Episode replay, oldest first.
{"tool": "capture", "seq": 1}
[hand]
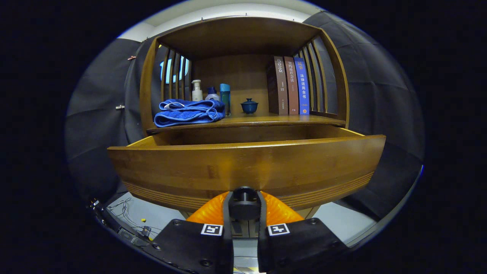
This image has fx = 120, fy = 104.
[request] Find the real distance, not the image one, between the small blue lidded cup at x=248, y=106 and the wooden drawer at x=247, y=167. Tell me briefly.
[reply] Just about 374 millimeters.
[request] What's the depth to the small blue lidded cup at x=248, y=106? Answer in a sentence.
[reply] The camera is 460 millimeters from the small blue lidded cup at x=248, y=106.
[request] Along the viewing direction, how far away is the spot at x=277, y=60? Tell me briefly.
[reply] About 348 millimeters.
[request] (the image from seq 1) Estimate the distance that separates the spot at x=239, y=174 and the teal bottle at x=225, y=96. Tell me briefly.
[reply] 378 millimeters
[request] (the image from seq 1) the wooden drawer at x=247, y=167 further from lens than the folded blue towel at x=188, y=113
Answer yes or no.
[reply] no
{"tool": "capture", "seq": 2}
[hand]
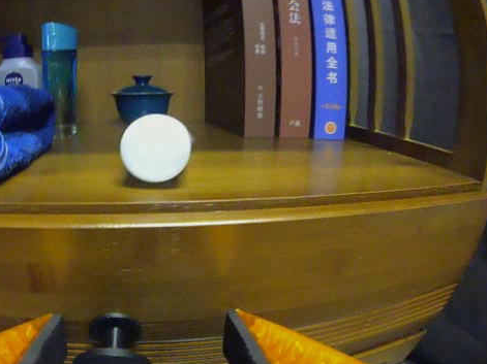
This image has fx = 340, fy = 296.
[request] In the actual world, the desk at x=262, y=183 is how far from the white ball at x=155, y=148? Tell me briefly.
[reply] Around 62 millimeters, point to point.
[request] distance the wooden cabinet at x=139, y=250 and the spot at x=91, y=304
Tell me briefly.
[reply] 39 millimeters
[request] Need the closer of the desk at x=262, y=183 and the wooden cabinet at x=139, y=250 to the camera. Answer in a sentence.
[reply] The wooden cabinet is nearer the lens.
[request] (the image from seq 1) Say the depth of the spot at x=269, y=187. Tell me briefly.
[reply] About 143 millimeters.
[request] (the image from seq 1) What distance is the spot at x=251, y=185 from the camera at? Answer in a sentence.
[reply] It's 142 millimeters away.
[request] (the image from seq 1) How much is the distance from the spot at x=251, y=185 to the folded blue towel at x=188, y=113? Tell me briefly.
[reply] Looks like 239 millimeters.
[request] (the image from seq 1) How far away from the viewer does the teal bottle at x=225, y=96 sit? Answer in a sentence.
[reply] It's roughly 427 millimeters from the lens.
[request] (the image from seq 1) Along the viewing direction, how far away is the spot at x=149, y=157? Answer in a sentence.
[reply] Its depth is about 133 millimeters.
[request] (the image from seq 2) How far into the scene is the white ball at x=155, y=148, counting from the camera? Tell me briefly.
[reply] About 165 millimeters.
